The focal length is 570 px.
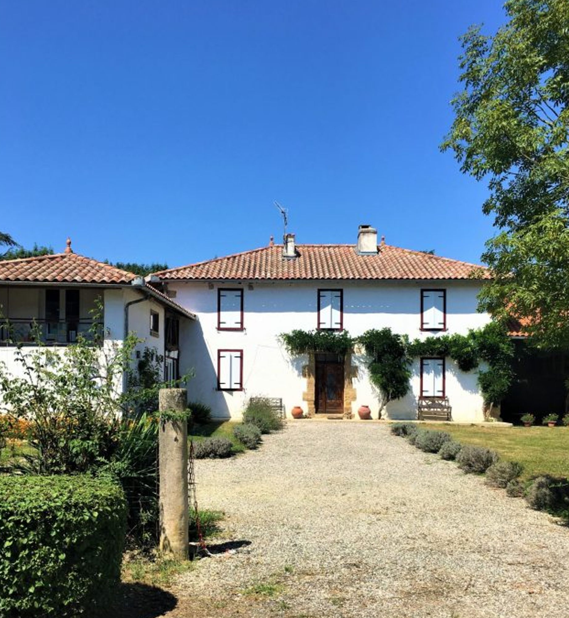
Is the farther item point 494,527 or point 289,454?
point 289,454

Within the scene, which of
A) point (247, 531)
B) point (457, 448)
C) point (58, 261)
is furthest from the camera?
point (58, 261)

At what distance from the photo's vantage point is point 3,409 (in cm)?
562

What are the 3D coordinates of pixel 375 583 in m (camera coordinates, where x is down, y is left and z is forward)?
(2.32, -0.77, 4.78)

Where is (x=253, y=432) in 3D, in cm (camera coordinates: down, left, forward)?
(316, 79, 1443)

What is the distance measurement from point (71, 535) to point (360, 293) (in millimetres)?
19061

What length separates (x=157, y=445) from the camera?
5.51m

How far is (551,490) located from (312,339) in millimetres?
14186

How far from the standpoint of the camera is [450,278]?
2134 cm

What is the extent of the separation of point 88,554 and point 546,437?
15505 mm

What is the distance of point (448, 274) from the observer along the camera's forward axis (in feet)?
71.4

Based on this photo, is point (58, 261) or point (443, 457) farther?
point (58, 261)

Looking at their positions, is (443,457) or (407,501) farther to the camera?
(443,457)

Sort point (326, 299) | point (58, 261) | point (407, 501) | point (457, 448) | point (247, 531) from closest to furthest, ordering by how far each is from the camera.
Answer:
point (247, 531) → point (407, 501) → point (457, 448) → point (58, 261) → point (326, 299)

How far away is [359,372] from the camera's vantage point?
21.9m

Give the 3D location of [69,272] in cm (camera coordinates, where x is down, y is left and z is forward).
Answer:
(-97, 565, 1491)

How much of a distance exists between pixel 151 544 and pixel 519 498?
5.49 m

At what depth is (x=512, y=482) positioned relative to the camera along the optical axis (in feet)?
28.1

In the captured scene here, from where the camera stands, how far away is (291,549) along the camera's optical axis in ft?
18.7

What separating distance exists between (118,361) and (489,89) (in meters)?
5.60

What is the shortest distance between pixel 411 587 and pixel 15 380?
3915mm

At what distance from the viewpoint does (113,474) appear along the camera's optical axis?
5161 mm

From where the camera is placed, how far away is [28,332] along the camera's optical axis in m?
15.5
